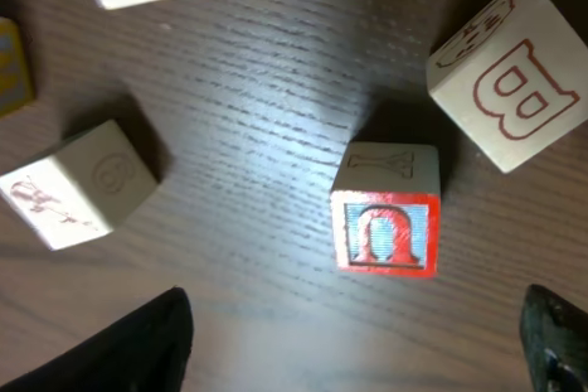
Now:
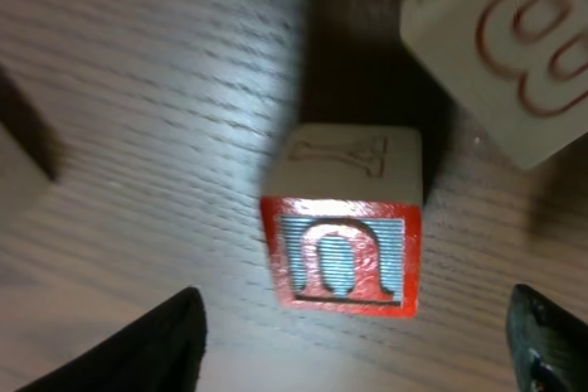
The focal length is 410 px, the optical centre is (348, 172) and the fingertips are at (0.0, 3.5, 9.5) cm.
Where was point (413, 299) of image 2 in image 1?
[433, 263]
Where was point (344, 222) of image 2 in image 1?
[388, 207]
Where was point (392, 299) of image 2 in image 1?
[418, 263]
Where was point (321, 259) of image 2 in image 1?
[371, 234]
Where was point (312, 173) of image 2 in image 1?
[364, 176]
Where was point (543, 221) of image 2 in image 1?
[525, 213]
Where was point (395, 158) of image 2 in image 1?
[421, 166]
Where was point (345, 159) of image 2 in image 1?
[386, 166]
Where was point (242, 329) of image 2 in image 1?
[292, 302]
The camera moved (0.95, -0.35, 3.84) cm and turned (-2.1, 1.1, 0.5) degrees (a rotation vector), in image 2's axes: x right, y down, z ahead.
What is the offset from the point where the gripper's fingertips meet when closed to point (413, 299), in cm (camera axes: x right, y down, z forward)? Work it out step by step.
Same point in image 1: (433, 263)
Lens distortion: small
Corrected for the turn = (433, 263) rotated by (2.1, -1.1, -0.5) degrees = (425, 246)
Shift in y = 246 - 299 = -53 px
Pixels from centre = 246 - 172 = 74 px
Depth = (focal length * move down - pixels from centre * move ahead) / shift = (410 * (-0.35) - 74 * 3.84) / (-53) = (-143.5 - 284.16) / (-53) = -427.66 / (-53) = 8.1 cm
Right of the camera = (x - centre x) * depth / focal length = (413 - 348) * 8.1 / 410 = 1.3 cm
Down from the camera = (y - centre y) * depth / focal length = (299 - 172) * 8.1 / 410 = 2.5 cm
Offset = (right, down, depth) - fingertips = (1.3, 2.5, 8.1) - (0.0, 3.5, 9.5) = (1.3, -1.0, -1.4) cm
Is that point where the fingertips would close? maybe
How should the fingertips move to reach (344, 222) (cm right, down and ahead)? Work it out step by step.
Same point in image 1: (388, 207)
Lens distortion: small
Corrected for the turn = (388, 207) rotated by (2.1, -1.1, -0.5) degrees = (380, 192)
Shift in x = 380 - 344 = 36 px
Pixels from centre = 380 - 348 = 32 px
Depth = (focal length * move right - pixels from centre * move ahead) / shift = (410 * 0.95 - 32 * 3.84) / 36 = (389.5 - 122.88) / 36 = 266.62 / 36 = 7.4 cm
Right of the camera = (x - centre x) * depth / focal length = (344 - 348) * 7.4 / 410 = -0.1 cm
Down from the camera = (y - centre y) * depth / focal length = (222 - 172) * 7.4 / 410 = 0.9 cm
Offset = (right, down, depth) - fingertips = (-0.1, 0.9, 7.4) - (0.0, 3.5, 9.5) = (-0.1, -2.6, -2.1) cm
Is that point where the fingertips would close? no
